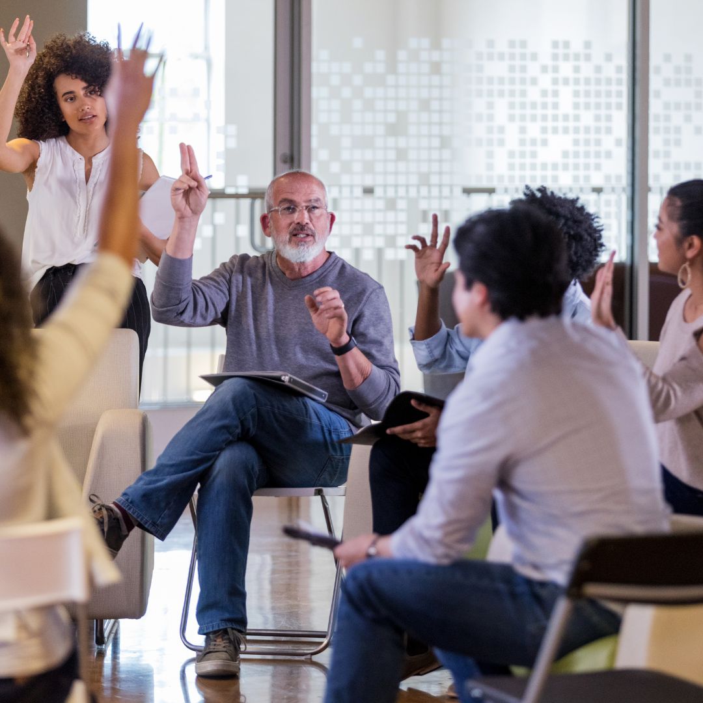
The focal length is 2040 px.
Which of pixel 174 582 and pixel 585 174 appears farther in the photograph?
pixel 585 174

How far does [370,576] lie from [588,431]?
1.34ft

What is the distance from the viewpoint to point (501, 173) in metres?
10.7

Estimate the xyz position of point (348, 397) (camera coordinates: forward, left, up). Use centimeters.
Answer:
(579, 1, -13)

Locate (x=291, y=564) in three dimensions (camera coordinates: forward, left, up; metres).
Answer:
(7.57, 0.22, -0.79)

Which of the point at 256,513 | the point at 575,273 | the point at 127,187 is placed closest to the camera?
the point at 127,187

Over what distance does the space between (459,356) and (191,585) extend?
0.96 metres

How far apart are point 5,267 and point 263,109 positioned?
8.01 meters

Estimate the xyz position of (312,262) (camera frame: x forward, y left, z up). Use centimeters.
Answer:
(613, 12, 27)

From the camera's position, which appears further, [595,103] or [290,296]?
[595,103]

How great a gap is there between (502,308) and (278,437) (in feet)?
7.37

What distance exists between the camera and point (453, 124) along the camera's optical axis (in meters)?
10.5

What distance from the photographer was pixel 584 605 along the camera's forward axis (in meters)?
3.06

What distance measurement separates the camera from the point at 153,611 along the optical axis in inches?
246

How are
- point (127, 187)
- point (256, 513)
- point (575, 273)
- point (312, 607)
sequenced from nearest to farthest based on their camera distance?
point (127, 187) → point (575, 273) → point (312, 607) → point (256, 513)

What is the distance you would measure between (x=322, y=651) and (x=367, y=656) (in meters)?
2.42

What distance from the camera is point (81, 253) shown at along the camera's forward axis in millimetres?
6586

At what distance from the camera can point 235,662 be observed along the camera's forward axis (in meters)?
4.97

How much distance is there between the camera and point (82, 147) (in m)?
6.79

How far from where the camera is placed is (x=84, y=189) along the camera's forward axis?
668 centimetres

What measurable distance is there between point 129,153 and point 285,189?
366 centimetres

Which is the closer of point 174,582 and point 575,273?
point 575,273

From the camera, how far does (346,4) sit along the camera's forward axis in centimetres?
1019
